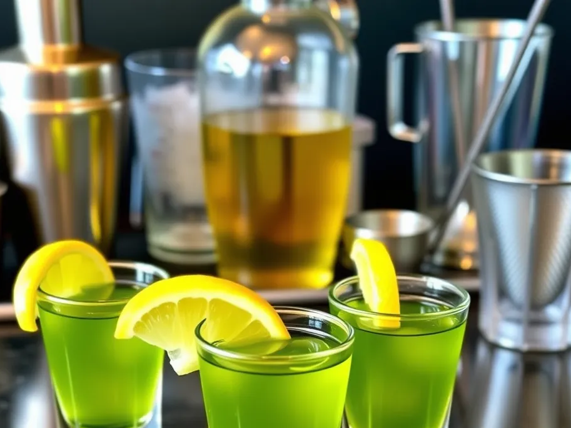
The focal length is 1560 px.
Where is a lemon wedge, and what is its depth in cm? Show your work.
Location: (189, 308)
Edges: (119, 318), (279, 316)
Apparent size = √((279 - 119)² + (318 - 316)²) = 160 px
Physical size ≈ 5.7 cm
Distance = focal length · physical size / apparent size = 1560 · 5.7 / 160 = 55.6 cm
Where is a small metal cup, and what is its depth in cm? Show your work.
Location: (391, 234)
Edges: (343, 228), (428, 241)
Apparent size = √((428 - 343)² + (241 - 228)²) = 86 px
Physical size ≈ 4.4 cm
Distance = focal length · physical size / apparent size = 1560 · 4.4 / 86 = 79.8 cm
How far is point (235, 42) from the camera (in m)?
0.769
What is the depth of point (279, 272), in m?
0.789
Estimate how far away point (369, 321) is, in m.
0.576
